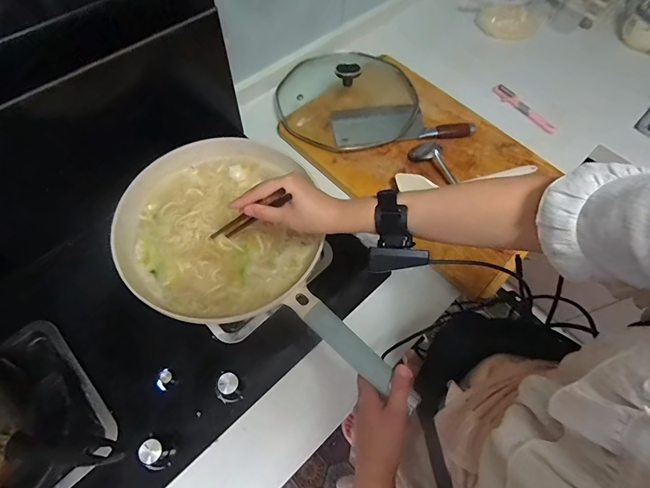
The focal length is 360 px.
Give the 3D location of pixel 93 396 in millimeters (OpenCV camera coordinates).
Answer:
(-354, 233, 549)

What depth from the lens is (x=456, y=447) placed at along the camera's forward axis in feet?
1.22

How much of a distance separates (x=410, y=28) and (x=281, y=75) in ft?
1.09

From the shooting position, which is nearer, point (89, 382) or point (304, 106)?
point (89, 382)

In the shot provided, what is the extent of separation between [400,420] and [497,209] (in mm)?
240

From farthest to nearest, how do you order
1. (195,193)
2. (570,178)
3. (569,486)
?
(195,193) → (570,178) → (569,486)

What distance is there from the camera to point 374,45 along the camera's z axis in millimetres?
852

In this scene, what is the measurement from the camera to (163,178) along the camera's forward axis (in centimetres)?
58.5

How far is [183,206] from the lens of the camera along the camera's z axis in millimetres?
579

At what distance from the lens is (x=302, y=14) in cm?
77.4

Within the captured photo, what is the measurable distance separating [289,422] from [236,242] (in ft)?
0.96

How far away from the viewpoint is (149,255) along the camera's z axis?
21.39 inches

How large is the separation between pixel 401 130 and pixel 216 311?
1.741ft

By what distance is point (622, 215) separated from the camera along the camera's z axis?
264 mm

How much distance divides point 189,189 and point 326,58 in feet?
1.58

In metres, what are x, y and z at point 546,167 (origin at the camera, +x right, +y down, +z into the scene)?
(0.465, -0.161, 0.751)

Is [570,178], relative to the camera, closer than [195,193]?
Yes

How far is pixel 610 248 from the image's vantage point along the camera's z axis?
28.1 cm

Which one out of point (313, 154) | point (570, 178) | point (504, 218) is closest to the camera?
point (570, 178)

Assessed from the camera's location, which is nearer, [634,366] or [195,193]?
[634,366]

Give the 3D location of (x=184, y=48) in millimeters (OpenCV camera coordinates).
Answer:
(-258, -359, 659)

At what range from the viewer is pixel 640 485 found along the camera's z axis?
0.20 meters

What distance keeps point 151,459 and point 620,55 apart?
1365 mm
